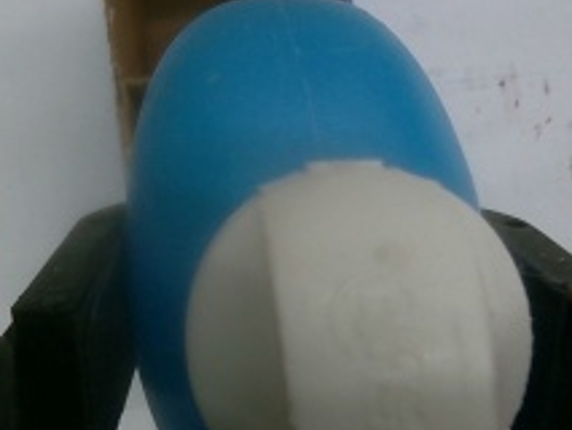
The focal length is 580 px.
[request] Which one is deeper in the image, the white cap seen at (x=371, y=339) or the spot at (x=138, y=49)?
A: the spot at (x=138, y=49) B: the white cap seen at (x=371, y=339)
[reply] A
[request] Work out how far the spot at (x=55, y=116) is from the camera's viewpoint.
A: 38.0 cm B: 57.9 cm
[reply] A
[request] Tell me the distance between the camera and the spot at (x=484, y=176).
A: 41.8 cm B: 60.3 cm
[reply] A
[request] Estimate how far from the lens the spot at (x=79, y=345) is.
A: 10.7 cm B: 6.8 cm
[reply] B
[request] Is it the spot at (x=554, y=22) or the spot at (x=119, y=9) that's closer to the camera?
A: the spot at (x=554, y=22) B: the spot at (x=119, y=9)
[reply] B
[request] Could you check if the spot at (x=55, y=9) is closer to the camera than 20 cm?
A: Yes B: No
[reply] B
